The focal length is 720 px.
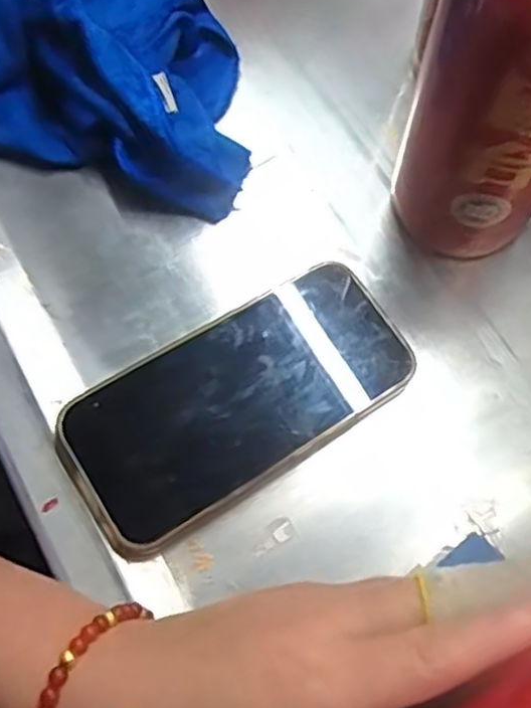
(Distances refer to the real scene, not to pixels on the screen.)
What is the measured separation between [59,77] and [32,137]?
0.04m

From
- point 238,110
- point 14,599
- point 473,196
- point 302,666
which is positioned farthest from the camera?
point 238,110

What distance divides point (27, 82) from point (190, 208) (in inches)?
4.00

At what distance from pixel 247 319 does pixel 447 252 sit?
0.366ft

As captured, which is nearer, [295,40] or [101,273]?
[101,273]

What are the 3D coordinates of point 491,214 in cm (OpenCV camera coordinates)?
(10.8, -6.7, 33.5)

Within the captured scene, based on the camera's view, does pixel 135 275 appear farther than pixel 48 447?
Yes

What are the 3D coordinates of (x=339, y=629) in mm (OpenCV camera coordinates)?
(25, 91, 241)

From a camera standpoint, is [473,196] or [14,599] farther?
[473,196]

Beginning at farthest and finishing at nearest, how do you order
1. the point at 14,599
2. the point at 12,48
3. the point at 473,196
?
the point at 12,48 > the point at 473,196 > the point at 14,599

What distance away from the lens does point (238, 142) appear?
404 mm

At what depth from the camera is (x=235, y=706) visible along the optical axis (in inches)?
8.99

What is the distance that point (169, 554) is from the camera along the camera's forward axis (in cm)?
32.7

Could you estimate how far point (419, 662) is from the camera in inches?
8.87

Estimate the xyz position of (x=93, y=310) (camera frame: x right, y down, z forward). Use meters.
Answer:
(-0.085, -0.022, 0.371)

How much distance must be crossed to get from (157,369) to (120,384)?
18mm

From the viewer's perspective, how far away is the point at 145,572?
322 mm

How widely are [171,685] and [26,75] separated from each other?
0.29 m

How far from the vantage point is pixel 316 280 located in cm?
36.5

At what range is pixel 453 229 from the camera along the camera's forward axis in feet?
1.16

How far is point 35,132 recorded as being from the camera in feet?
1.28

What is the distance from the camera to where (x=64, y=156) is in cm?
39.4

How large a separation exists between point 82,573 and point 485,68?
261 millimetres
